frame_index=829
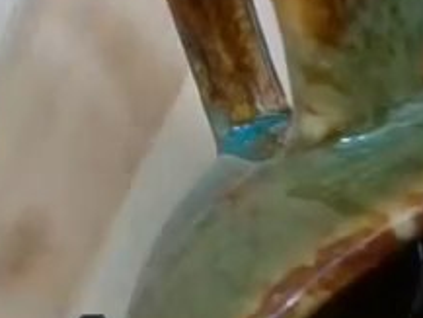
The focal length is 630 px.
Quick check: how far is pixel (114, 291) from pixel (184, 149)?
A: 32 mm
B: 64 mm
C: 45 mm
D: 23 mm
C
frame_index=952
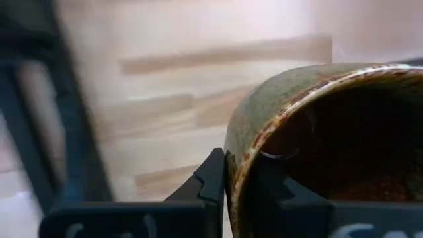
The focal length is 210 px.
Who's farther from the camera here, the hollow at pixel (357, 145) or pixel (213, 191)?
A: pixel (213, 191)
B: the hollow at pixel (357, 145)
B
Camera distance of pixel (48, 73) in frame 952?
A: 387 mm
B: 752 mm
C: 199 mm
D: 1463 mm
C
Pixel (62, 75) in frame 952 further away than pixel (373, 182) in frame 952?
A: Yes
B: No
A
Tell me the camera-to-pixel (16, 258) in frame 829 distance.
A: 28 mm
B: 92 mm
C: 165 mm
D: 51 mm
C
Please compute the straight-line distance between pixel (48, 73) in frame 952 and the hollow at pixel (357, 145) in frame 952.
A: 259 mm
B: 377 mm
A
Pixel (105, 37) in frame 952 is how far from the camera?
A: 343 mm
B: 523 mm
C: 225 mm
C
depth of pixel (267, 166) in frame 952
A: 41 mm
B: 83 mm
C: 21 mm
B
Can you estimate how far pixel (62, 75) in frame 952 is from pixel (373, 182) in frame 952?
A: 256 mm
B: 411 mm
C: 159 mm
A
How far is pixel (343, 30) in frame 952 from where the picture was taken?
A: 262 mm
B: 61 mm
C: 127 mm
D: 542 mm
A
